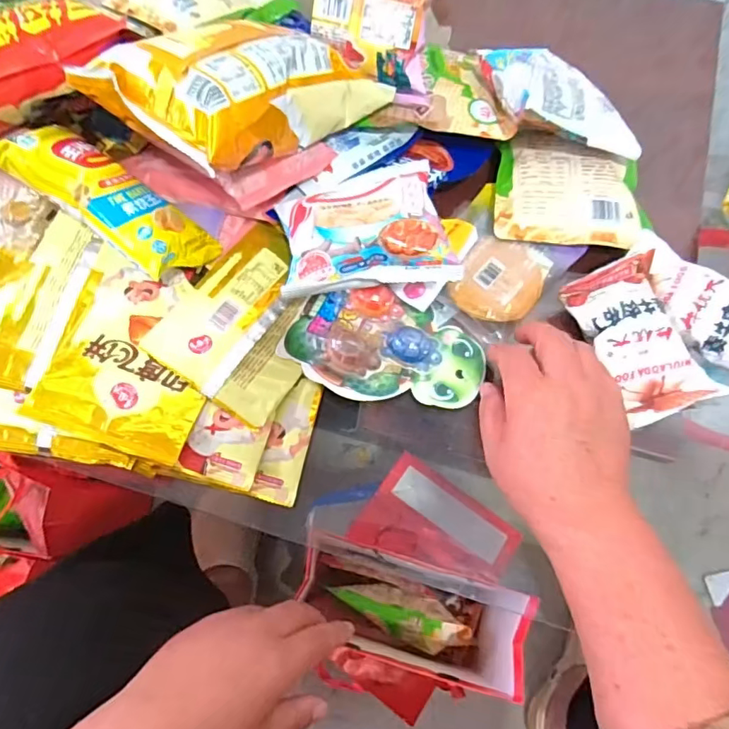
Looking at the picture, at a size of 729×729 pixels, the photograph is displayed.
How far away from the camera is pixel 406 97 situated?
0.426m

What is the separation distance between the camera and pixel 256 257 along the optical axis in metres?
0.406

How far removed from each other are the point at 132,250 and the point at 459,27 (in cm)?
68.2

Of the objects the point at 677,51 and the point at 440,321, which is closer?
the point at 440,321

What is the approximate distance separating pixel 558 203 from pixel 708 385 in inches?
6.98

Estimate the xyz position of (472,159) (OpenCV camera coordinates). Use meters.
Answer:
(0.095, -0.180, 0.452)

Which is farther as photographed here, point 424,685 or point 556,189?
point 424,685

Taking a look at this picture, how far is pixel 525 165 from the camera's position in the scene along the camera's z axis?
0.438 m

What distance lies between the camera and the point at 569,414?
1.063 feet

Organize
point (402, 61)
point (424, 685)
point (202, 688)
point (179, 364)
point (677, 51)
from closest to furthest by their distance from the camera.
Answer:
1. point (202, 688)
2. point (179, 364)
3. point (402, 61)
4. point (424, 685)
5. point (677, 51)

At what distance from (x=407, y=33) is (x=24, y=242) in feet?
1.093

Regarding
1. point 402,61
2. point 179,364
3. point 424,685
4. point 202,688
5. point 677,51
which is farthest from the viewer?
point 677,51

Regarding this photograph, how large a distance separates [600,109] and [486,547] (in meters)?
0.506

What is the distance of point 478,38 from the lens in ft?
2.541

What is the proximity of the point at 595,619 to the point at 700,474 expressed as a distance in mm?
679

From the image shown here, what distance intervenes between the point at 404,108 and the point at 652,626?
40.6cm

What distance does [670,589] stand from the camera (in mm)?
286

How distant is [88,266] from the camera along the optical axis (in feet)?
1.252

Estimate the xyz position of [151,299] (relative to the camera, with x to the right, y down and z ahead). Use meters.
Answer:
(-0.156, -0.048, 0.378)

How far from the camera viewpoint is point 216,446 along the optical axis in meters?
0.358

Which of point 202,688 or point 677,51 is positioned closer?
point 202,688

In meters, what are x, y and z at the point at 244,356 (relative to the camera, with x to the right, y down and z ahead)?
(-0.087, -0.006, 0.375)

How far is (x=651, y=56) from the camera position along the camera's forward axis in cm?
77.8
